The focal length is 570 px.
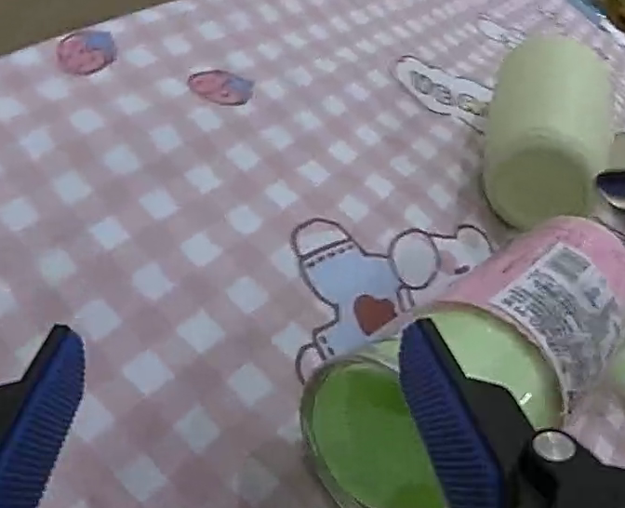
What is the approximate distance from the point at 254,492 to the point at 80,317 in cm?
7.8

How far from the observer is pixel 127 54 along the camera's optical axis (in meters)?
0.249

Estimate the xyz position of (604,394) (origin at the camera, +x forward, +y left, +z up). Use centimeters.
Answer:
(25.7, -14.8, -7.4)

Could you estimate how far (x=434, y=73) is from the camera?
0.364 meters

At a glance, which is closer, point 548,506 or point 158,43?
point 548,506

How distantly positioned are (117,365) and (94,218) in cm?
5.7

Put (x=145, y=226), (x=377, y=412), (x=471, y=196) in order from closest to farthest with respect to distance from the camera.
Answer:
(x=377, y=412), (x=145, y=226), (x=471, y=196)

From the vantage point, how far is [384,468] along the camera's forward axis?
15.9 centimetres

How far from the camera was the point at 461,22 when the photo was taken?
435 mm

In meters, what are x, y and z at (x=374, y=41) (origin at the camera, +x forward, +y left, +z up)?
(0.352, -0.042, 0.136)

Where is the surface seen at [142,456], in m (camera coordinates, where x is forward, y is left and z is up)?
(0.159, 0.049, -0.062)

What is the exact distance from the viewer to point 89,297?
0.179 metres

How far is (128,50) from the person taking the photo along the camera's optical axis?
25.2cm

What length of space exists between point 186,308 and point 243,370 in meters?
0.029

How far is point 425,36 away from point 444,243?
0.196 m

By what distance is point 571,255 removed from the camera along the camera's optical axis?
0.616 ft

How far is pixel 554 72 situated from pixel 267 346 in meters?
0.213

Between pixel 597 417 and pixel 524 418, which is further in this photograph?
pixel 597 417

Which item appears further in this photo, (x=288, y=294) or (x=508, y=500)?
(x=288, y=294)

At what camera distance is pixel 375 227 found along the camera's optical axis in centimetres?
25.3

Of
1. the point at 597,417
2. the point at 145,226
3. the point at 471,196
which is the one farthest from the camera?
the point at 471,196

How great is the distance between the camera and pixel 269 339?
20.1 cm

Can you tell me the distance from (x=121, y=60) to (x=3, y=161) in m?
0.085
